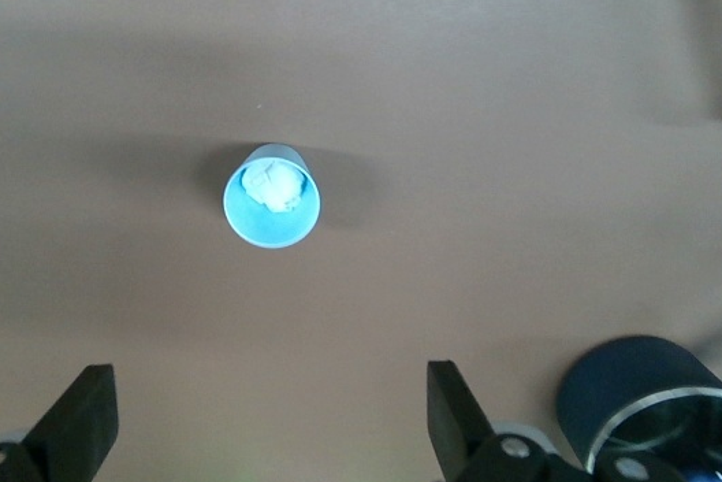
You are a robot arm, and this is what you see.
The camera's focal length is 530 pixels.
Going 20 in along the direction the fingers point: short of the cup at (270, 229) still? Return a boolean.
false
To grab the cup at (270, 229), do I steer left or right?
left
